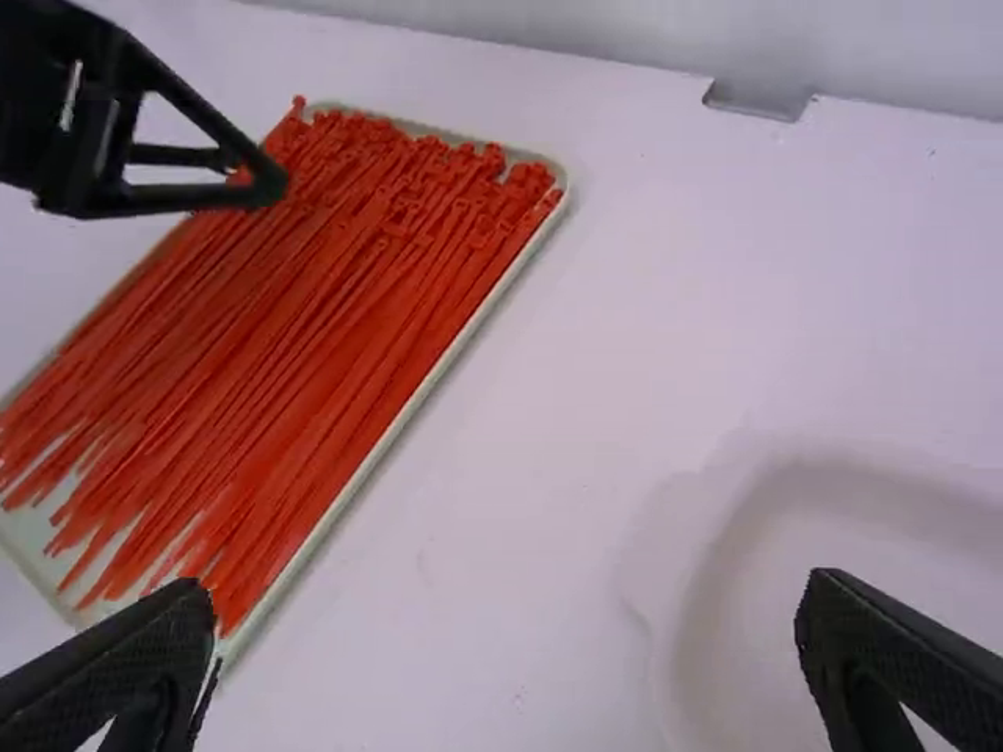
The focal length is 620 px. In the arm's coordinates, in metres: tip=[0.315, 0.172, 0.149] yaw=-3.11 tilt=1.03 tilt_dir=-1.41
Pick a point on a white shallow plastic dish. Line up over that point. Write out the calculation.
White shallow plastic dish: at (25, 531)
Spot straight below the gripper: (608, 709)
Offset right in the image ~ -0.326 m
Offset up in the image ~ 0.094 m
Image right, in the arm's axes = (cos(yaw), sin(yaw)) = (cos(-3.11), sin(-3.11)) = (-1.000, -0.032)
Image up, in the arm's axes = (-sin(yaw), cos(yaw)) = (0.032, -1.000)
Move = offset right * image right + offset up * image up = -0.326 * (-1.000, -0.032) + 0.094 * (0.032, -1.000) = (0.329, -0.084) m
Target = tip + move = (0.315, 0.172) + (0.329, -0.084) = (0.644, 0.088) m
Distance to move = sqrt(0.329**2 + (-0.084)**2) = 0.340 m
Lined up before the move (within 0.02 m)? 0.340 >= 0.02, so no
